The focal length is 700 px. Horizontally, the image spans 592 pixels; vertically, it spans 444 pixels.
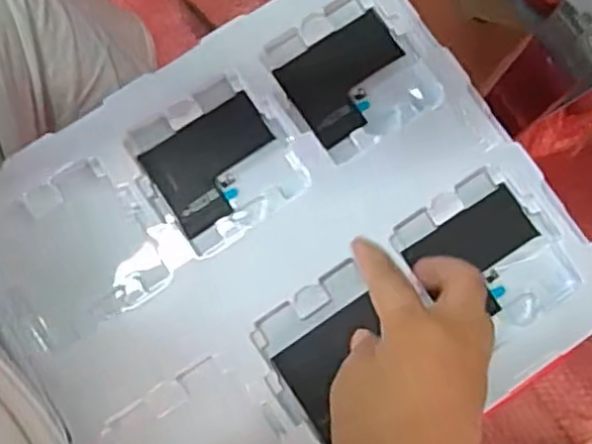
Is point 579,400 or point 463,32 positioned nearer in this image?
point 463,32

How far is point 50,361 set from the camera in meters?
0.406

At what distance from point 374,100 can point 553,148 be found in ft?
1.749

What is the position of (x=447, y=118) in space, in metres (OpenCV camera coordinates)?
(0.093, -0.063, 0.425)

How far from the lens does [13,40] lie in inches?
19.38

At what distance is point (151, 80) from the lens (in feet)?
1.419

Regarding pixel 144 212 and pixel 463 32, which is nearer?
pixel 144 212

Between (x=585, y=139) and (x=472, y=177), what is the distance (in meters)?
0.520

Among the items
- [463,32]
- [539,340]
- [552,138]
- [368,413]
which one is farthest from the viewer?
[552,138]

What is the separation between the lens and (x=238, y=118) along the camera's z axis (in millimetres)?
437

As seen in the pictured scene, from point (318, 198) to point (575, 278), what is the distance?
160 millimetres

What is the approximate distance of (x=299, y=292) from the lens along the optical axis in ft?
1.356

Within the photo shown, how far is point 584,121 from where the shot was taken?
859mm

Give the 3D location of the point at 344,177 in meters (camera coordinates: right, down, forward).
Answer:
(0.030, -0.027, 0.424)

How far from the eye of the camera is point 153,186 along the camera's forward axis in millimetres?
429

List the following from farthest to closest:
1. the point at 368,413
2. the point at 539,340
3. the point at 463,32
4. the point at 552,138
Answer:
the point at 552,138 → the point at 463,32 → the point at 539,340 → the point at 368,413

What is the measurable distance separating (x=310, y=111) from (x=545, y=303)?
183 millimetres

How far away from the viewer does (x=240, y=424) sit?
407 millimetres

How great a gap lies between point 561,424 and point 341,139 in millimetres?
645

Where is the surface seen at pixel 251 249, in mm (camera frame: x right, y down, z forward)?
(-27, 17, 421)

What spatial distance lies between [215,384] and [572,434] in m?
0.657

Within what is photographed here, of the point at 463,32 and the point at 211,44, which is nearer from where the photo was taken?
the point at 211,44

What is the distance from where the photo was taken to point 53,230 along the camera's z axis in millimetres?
425
